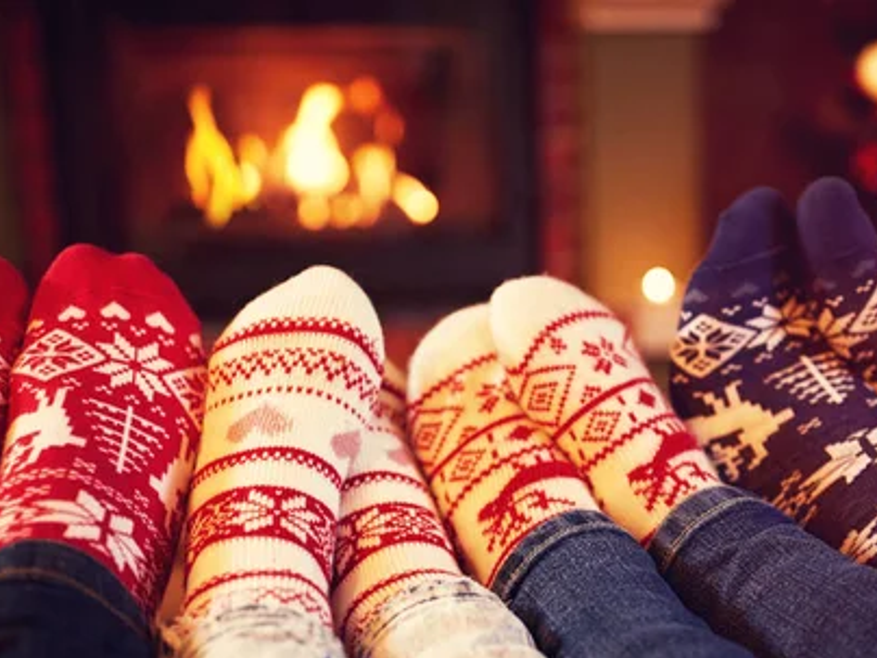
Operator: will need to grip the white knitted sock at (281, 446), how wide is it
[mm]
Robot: 90 mm
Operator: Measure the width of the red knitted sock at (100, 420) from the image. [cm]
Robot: 10.9 cm
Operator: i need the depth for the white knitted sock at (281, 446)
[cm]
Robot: 88.4 cm
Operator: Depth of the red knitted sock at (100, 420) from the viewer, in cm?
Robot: 87.4 cm
